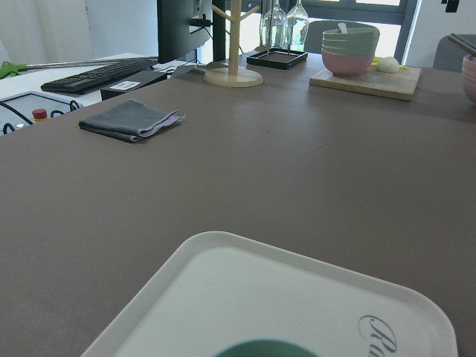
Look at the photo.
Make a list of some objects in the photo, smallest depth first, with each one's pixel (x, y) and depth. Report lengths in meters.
1. white tray: [219, 291]; 0.278 m
2. gray cloth: [131, 120]; 0.561 m
3. pink bowl: [469, 87]; 0.722 m
4. green bowl: [356, 33]; 0.799 m
5. green bowl: [355, 43]; 0.809 m
6. green bowl: [361, 50]; 0.818 m
7. wooden cutting board: [401, 85]; 0.835 m
8. pink bowl: [341, 65]; 0.844 m
9. black monitor: [180, 33]; 0.919 m
10. white egg: [389, 64]; 0.933 m
11. black box: [141, 79]; 0.966 m
12. black keyboard: [82, 82]; 1.027 m

